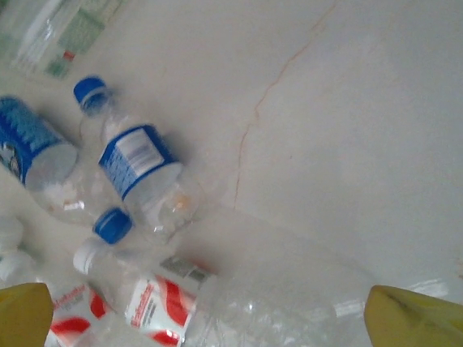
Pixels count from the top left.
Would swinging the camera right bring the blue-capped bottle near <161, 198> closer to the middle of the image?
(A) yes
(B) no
(B) no

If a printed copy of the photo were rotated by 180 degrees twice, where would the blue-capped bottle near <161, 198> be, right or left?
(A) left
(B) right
(A) left

